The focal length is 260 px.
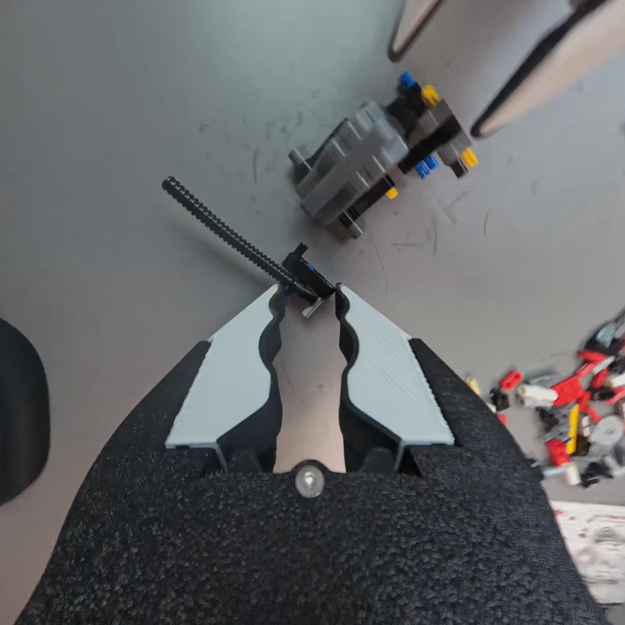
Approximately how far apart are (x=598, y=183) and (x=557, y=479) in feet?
0.70

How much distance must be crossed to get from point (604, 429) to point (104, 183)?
36.7 cm

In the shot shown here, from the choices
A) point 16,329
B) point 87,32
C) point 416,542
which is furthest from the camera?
point 16,329

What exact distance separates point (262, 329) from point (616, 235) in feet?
0.77

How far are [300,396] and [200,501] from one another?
127mm

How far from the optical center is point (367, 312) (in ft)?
0.36

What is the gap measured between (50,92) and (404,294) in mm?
213

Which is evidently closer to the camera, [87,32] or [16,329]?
[87,32]

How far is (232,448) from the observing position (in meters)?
0.06

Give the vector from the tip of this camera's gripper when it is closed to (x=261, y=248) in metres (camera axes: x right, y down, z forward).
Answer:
(-0.030, -0.023, 0.000)

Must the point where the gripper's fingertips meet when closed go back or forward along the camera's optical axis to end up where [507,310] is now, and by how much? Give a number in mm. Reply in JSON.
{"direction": "forward", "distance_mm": 22}

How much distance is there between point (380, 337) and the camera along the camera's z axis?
0.315 ft

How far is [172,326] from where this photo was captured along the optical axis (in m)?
0.16

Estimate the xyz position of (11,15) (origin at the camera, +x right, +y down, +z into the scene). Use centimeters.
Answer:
(-13.9, -13.7, 12.1)

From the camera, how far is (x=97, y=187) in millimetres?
139

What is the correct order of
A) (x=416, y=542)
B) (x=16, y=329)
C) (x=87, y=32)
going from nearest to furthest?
(x=416, y=542)
(x=87, y=32)
(x=16, y=329)

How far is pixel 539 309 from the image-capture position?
0.18m

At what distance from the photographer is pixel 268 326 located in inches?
3.96

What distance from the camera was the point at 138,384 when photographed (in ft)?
0.53

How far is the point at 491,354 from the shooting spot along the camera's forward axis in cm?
17.9

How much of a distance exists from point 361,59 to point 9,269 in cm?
22.0

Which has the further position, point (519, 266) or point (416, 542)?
point (519, 266)

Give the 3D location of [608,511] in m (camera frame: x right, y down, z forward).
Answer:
(0.238, 0.160, 0.211)

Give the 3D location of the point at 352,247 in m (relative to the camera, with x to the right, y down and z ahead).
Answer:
(0.024, -0.039, 0.158)

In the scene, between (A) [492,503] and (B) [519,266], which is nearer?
(A) [492,503]

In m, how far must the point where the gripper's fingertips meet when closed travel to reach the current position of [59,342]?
0.15

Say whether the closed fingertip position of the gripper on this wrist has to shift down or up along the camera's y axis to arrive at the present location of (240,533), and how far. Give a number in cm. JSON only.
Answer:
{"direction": "down", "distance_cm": 5.2}
